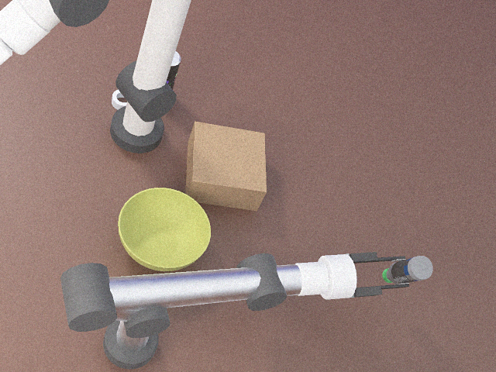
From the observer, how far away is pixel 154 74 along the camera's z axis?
1.429m

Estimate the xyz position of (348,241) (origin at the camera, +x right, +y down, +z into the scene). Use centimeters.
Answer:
(22.5, 12.4, 161.5)

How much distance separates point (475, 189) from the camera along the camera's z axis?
1817mm

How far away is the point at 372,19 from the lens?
6.879 feet

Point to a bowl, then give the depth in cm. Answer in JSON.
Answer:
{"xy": [163, 229], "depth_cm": 149.9}

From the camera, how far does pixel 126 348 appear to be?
1.287 meters

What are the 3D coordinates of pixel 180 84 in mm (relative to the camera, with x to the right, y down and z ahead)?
(-163, -247, 1749)

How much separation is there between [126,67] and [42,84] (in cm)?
26.3

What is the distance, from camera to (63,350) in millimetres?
1302

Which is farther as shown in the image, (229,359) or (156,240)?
(156,240)

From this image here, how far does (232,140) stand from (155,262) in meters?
0.329

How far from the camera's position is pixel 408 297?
1572 mm

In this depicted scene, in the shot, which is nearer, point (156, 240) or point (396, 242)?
point (156, 240)

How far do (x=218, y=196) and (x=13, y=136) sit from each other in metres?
0.453

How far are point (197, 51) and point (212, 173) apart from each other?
17.40 inches

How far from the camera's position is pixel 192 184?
1.510 m

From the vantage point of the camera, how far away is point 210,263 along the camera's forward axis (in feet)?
4.880

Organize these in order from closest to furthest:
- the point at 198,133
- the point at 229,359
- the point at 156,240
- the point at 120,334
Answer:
1. the point at 120,334
2. the point at 229,359
3. the point at 156,240
4. the point at 198,133
